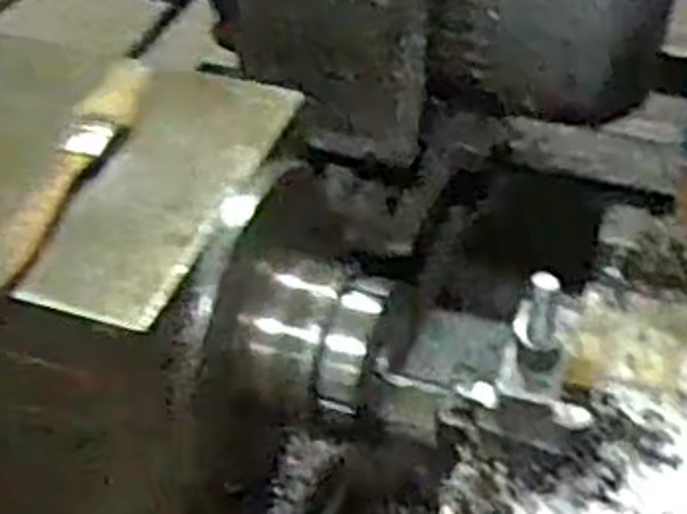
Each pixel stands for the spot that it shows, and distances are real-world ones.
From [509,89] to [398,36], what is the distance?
104mm

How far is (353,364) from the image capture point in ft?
1.599

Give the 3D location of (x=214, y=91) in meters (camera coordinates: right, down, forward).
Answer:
(-0.058, -0.075, 0.527)

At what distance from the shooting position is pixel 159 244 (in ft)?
1.513

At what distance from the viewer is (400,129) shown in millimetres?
704

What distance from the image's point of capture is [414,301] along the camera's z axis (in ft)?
2.804

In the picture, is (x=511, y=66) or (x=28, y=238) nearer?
(x=28, y=238)

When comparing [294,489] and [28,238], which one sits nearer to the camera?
[28,238]

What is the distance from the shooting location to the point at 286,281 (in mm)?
507

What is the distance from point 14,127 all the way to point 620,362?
316 millimetres

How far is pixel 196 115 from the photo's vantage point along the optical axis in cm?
51.7

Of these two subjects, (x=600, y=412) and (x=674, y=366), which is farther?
(x=674, y=366)

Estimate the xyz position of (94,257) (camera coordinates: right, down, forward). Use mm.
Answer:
(-97, 0, 454)

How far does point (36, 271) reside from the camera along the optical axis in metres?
0.445

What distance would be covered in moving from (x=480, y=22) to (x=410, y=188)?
0.118m

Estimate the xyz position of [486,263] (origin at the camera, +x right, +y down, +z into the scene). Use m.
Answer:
(0.130, 0.006, 1.055)

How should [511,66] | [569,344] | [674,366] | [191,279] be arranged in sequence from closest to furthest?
1. [191,279]
2. [569,344]
3. [674,366]
4. [511,66]

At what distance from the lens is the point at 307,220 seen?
71.9 cm

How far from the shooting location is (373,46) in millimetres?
676

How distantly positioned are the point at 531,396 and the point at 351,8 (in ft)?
0.942

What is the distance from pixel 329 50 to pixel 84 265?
29.0cm

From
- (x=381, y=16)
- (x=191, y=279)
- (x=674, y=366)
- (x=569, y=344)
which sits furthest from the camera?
(x=381, y=16)

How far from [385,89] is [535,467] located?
0.281m
